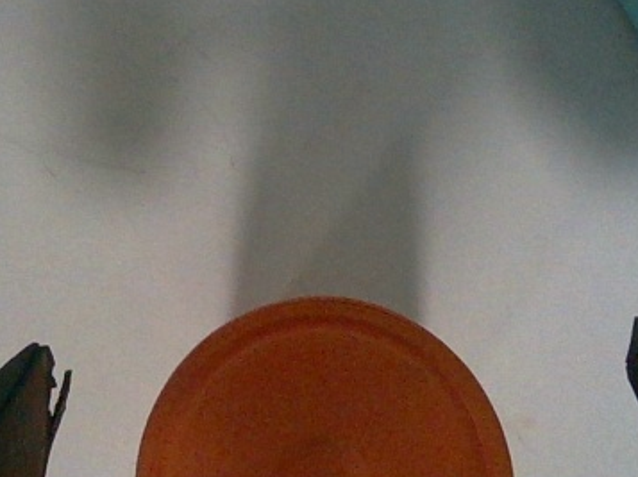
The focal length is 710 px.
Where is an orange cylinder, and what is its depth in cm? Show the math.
Location: (327, 461)
Endpoints: (140, 453), (510, 453)
Size in the image = 510 - 140 = 370 px
Real size ≈ 4.4 cm
Distance from the camera = focal length · real size / size in the image = 710 · 4.4 / 370 = 8.4 cm
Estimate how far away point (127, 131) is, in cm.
17.6
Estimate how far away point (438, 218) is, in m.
0.168
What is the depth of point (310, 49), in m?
0.178
